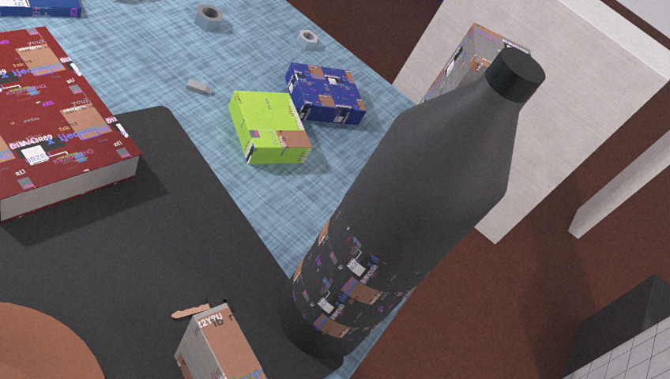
> distance camera the bottle at (408, 208)
In inches, please. No need to be exact.
14 inches.
> Can you tell how far the point at (472, 163) is from the camera (inches)? No need to be exact.
14 inches.
> camera to the plug at (197, 87) distance pls
In inches, please. No need to be exact.
26 inches.
> Camera distance of the key at (210, 303) (inches)? No need to be exact.
20 inches.
> I need to know which is nearer the camera, the point at (382, 269) or the box at (269, 128).
The point at (382, 269).
> I want to know how far the point at (365, 59) is from the camera. In inches, please. No need to be exact.
94 inches.
